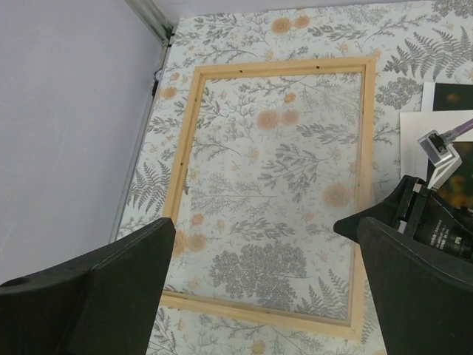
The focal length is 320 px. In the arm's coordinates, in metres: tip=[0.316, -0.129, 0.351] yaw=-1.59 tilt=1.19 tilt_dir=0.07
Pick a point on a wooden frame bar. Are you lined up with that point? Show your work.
Wooden frame bar: pixel (346, 328)
Spot straight below the gripper: (324, 263)
Offset right in the picture ~ 0.026 m
Offset up in the picture ~ -0.088 m
Picture right, in the arm's axes = (cos(yaw), sin(yaw)) = (cos(-1.59), sin(-1.59)) = (-0.019, -1.000)
Picture up, in the arm's axes = (-sin(yaw), cos(yaw)) = (1.000, -0.019)
Move = offset right * picture right + offset up * picture up = 0.026 * (-0.019, -1.000) + (-0.088) * (1.000, -0.019) = (-0.088, -0.024) m
New position = tip + move = (0.316, -0.129) + (-0.088, -0.024) = (0.228, -0.153) m
Length of the move = sqrt((-0.088)**2 + (-0.024)**2) = 0.091 m
Lined up (within 0.02 m)? 0.091 >= 0.02, so no
